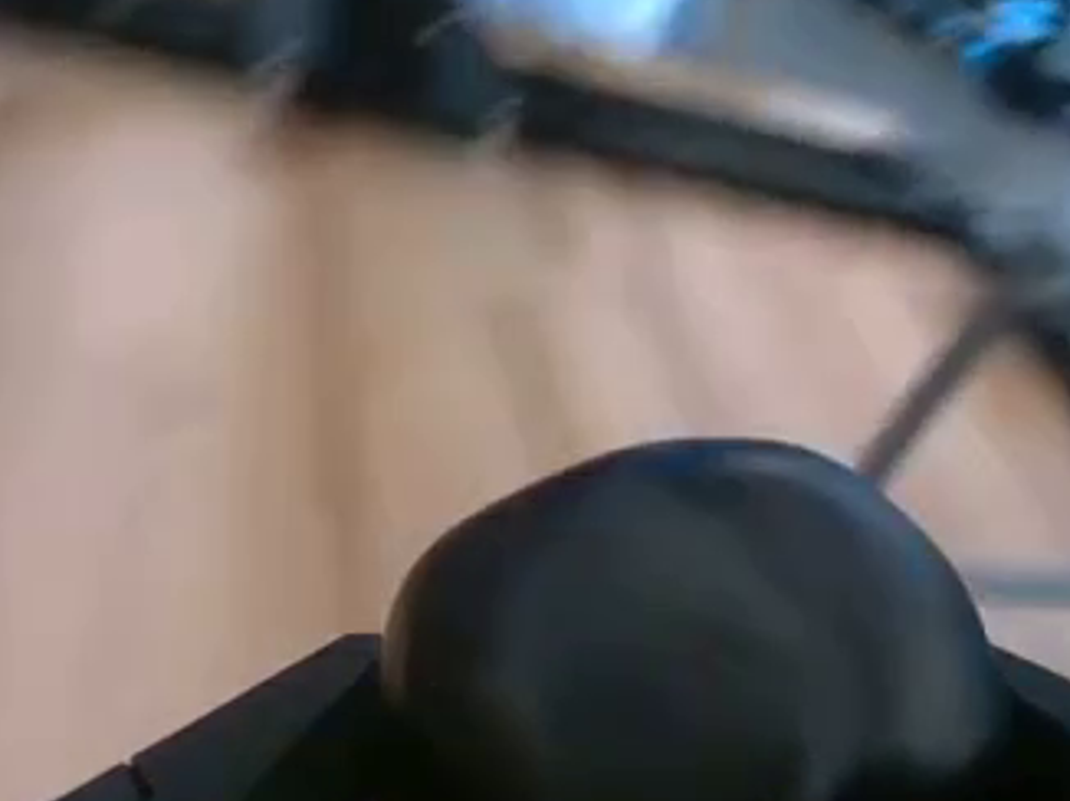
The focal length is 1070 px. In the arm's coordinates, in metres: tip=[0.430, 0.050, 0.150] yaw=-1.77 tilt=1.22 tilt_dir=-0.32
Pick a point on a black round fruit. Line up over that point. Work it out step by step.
Black round fruit: at (684, 723)
Going straight down, the gripper lands at: (685, 677)
Gap right in the image ≈ -0.010 m
Gap up in the image ≈ -0.021 m
Image right, in the arm's axes = (cos(yaw), sin(yaw)) = (cos(-1.77), sin(-1.77)) = (-0.198, -0.980)
Image up, in the arm's axes = (-sin(yaw), cos(yaw)) = (0.980, -0.198)
Move = gap right * image right + gap up * image up = -0.010 * (-0.198, -0.980) + (-0.021) * (0.980, -0.198) = (-0.019, 0.014) m
New position = tip + move = (0.430, 0.050) + (-0.019, 0.014) = (0.411, 0.064) m
Distance to move = sqrt((-0.019)^2 + 0.014^2) = 0.024 m
Lined up already (within 0.02 m)? 0.024 >= 0.02, so no
